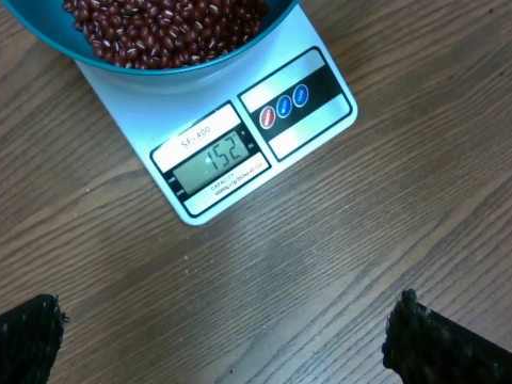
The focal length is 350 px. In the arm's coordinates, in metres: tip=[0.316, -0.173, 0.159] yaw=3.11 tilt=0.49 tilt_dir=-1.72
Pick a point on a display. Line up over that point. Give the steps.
Display: pixel (213, 163)
Spot straight below the gripper: (215, 243)
Error right in the image ≈ -0.003 m
Error up in the image ≈ 0.058 m
Image right, in the arm's axes = (cos(yaw), sin(yaw)) = (cos(3.11), sin(3.11)) = (-1.000, 0.032)
Image up, in the arm's axes = (-sin(yaw), cos(yaw)) = (-0.032, -1.000)
Move = error right × image right + error up × image up = -0.003 × (-1.000, 0.032) + 0.058 × (-0.032, -1.000) = (0.001, -0.058) m
Goal = tip + move = (0.316, -0.173) + (0.001, -0.058) = (0.317, -0.231) m
Length of the move = √(0.001² + (-0.058)²) = 0.058 m
Lined up before moving (within 0.02 m)? 0.058 ≥ 0.02, so no
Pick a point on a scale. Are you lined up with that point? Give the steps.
Scale: pixel (251, 132)
Spot straight below the gripper: (215, 243)
Error right in the image ≈ 0.023 m
Error up in the image ≈ 0.081 m
Image right, in the arm's axes = (cos(yaw), sin(yaw)) = (cos(3.11), sin(3.11)) = (-1.000, 0.032)
Image up, in the arm's axes = (-sin(yaw), cos(yaw)) = (-0.032, -1.000)
Move = error right × image right + error up × image up = 0.023 × (-1.000, 0.032) + 0.081 × (-0.032, -1.000) = (-0.026, -0.080) m
Goal = tip + move = (0.316, -0.173) + (-0.026, -0.080) = (0.290, -0.253) m
Length of the move = √((-0.026)² + (-0.080)²) = 0.084 m
Lined up (within 0.02 m)? 0.084 ≥ 0.02, so no
